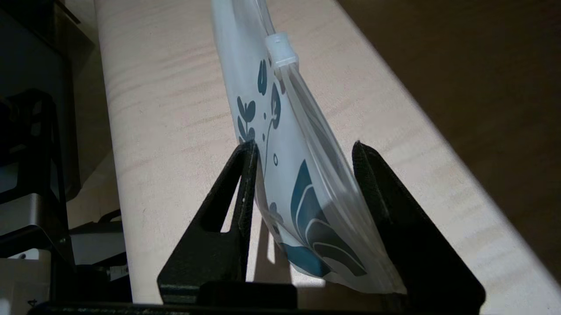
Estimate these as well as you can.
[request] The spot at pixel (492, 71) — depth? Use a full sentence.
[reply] The spot at pixel (492, 71) appears at a camera distance of 6.6 inches.
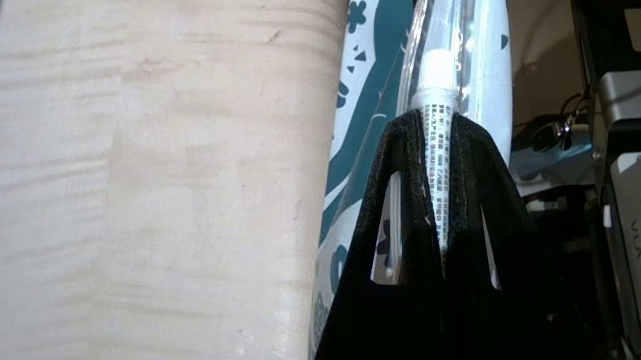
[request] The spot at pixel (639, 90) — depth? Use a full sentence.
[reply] The spot at pixel (639, 90) appears at a camera distance of 17.7 inches.
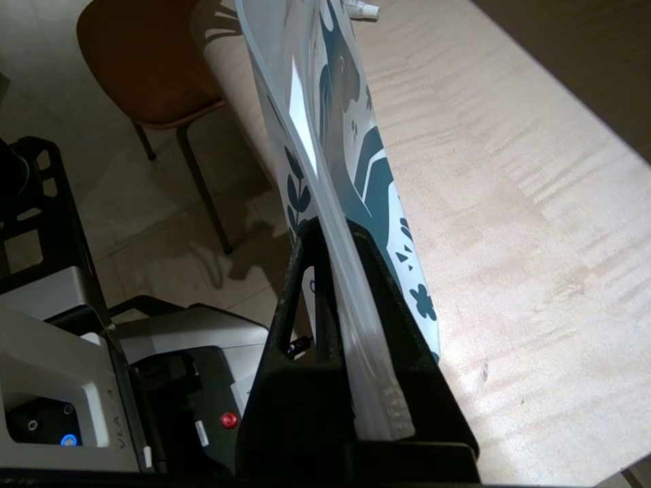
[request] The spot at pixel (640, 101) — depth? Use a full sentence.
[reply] The spot at pixel (640, 101) appears at a camera distance of 12.5 inches.
